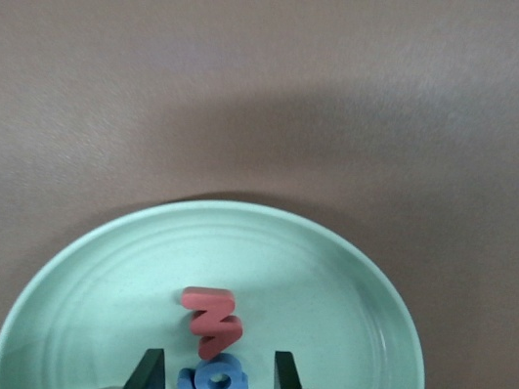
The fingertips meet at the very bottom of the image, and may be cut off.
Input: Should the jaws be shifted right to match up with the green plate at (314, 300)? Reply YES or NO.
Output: YES
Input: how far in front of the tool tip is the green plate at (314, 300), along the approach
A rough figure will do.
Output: about 1 inch
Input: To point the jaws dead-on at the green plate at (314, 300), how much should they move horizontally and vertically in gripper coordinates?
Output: right: 4.6 cm / up: 2.9 cm
